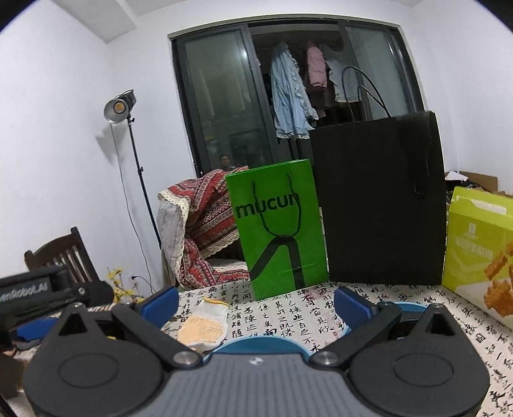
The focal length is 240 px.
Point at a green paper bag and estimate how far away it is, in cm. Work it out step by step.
Position in the image: (275, 207)
Opposite edges: (239, 237), (320, 220)
Size in the image = sqrt((320 - 239)**2 + (237 - 220)**2) = 83 px
Real size ~ 17.0 cm
Depth = focal length * real size / size in the image = 240 * 17.0 / 83 = 49.2 cm
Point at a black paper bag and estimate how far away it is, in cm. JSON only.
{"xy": [380, 183], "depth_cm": 39.1}
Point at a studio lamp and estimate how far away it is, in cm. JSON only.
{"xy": [118, 109], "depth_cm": 129.5}
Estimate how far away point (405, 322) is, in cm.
7.4
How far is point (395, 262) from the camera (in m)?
0.42
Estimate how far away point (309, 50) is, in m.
2.04
